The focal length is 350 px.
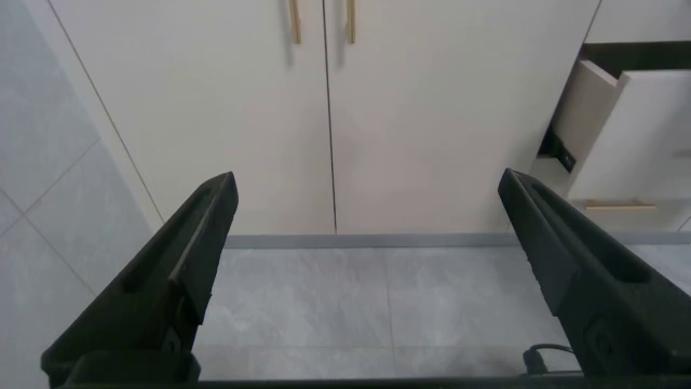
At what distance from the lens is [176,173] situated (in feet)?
2.405

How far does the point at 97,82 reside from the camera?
59.3 cm

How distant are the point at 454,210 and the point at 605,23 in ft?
1.452

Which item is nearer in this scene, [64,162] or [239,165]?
[64,162]

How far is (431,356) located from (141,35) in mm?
822

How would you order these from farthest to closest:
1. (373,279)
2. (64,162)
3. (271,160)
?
1. (373,279)
2. (271,160)
3. (64,162)

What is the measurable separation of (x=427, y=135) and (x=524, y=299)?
1.656 ft

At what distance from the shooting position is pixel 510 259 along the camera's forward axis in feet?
3.140

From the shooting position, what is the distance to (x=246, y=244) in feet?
3.242

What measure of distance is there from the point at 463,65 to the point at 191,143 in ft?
1.695

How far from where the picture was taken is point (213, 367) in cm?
76.6

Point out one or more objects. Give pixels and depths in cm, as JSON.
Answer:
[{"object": "open drawer", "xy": [637, 129], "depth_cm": 56.7}]

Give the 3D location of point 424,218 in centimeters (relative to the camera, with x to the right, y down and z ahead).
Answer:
(19.3, 5.3, 85.8)

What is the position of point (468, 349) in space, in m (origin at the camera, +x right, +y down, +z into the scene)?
(0.276, 0.343, 0.791)

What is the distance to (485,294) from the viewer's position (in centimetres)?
88.6

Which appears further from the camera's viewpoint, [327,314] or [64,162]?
[327,314]

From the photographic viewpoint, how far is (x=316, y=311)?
0.866 meters

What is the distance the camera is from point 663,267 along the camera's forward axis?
3.010 ft
